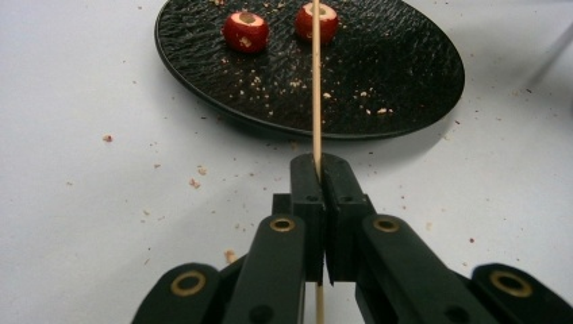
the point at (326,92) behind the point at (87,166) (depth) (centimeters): 4
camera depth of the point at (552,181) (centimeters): 17
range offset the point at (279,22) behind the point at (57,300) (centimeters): 12
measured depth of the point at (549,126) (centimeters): 21
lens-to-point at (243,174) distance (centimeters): 15
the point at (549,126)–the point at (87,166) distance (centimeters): 29
